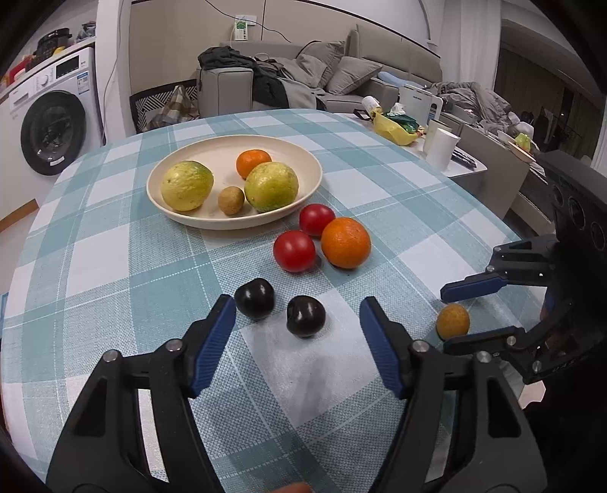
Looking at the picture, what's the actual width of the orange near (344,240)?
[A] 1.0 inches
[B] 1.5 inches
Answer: [B]
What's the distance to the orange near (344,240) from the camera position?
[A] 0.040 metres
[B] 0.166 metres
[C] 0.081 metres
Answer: [B]
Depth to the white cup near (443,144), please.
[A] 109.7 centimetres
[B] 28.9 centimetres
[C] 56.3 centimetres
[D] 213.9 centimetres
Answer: [C]
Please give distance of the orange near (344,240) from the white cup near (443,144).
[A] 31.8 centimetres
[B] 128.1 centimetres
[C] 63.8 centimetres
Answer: [C]
